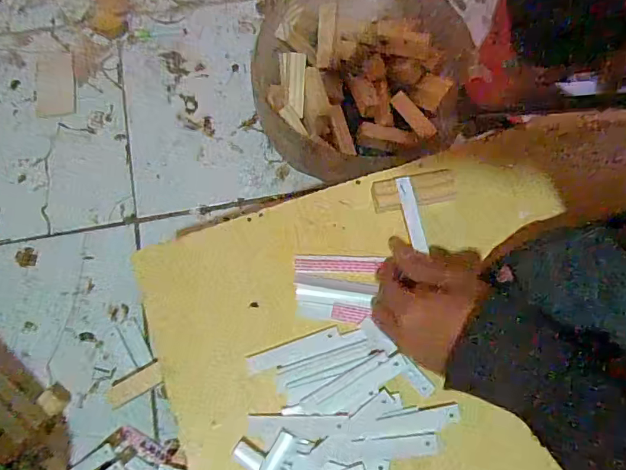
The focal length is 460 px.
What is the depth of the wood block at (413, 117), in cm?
57.3
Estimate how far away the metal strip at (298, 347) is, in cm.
40.5
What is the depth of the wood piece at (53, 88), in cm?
62.1
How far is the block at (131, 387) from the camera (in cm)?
52.3
